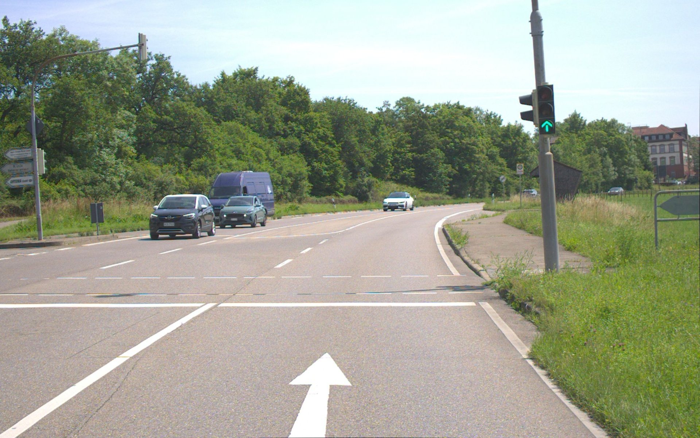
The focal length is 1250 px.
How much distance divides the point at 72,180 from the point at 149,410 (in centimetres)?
6606

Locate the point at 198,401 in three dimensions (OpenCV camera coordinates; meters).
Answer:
(-1.10, 1.36, 9.17)

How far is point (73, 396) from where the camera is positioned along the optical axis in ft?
30.8

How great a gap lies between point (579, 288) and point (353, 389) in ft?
18.6

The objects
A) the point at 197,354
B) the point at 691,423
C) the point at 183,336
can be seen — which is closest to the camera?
the point at 691,423

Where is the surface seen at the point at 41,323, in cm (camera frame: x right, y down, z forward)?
(-357, 126, 1455)

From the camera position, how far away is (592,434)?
26.3 ft

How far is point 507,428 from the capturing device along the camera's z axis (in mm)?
8198

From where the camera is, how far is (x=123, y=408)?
889 cm

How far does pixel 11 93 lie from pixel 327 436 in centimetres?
6920

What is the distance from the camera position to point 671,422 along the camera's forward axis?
24.7ft

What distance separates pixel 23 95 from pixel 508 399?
6819 cm

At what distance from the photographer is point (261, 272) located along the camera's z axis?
78.3 feet

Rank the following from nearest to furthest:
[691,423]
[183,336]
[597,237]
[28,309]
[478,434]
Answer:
1. [691,423]
2. [478,434]
3. [183,336]
4. [28,309]
5. [597,237]

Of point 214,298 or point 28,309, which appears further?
point 214,298

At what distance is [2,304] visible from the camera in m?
17.0

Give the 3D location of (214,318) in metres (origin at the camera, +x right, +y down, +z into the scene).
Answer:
(-1.60, 1.25, 15.05)

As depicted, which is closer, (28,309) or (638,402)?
(638,402)

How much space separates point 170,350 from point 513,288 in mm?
7071

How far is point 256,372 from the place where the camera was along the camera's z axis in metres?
10.6

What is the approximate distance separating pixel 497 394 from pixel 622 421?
6.02 feet

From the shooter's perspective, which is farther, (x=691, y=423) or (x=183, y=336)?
(x=183, y=336)

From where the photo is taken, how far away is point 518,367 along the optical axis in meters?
11.1
